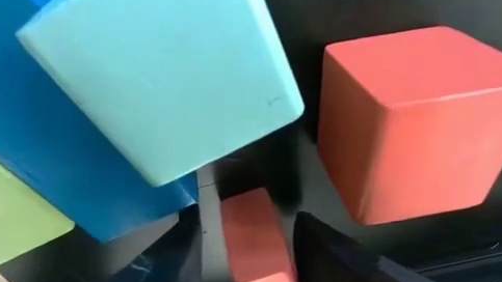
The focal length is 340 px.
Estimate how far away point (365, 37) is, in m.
0.081
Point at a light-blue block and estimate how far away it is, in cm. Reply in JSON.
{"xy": [163, 57], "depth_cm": 4.6}
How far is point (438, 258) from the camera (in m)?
0.145
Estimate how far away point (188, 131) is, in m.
0.053
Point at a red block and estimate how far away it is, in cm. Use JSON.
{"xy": [430, 97], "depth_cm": 5.8}
